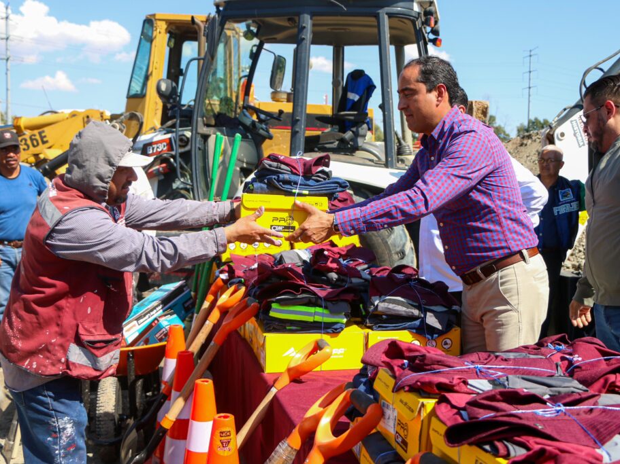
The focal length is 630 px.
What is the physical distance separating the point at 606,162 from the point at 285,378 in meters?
1.77

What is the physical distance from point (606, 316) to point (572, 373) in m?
1.30

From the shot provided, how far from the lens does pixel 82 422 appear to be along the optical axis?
266cm

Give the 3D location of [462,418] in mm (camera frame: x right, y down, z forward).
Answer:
(355, 435, 1465)

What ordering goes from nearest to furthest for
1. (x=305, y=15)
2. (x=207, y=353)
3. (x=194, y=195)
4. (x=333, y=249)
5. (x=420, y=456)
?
(x=420, y=456)
(x=207, y=353)
(x=333, y=249)
(x=305, y=15)
(x=194, y=195)

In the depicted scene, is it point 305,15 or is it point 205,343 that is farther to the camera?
point 305,15

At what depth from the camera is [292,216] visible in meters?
3.54

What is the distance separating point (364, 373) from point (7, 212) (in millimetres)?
4510

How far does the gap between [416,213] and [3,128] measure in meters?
10.3

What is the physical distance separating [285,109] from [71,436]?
9764 millimetres

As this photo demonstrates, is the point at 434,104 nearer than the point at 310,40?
Yes

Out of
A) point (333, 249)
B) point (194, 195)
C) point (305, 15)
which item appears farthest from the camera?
point (194, 195)

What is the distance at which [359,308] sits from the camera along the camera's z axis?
2.92 m

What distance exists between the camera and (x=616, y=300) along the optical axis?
9.41ft

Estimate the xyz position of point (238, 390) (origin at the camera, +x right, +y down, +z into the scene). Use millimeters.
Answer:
(-381, 849, 3338)

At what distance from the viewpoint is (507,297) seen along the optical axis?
2609mm

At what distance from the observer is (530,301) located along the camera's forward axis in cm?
266

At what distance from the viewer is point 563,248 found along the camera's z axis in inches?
187

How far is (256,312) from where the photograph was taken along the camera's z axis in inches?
116

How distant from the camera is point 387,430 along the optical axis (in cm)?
182

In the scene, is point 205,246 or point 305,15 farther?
point 305,15

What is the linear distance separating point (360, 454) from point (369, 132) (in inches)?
230

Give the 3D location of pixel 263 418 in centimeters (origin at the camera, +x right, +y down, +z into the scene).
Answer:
(-19, 76, 254)
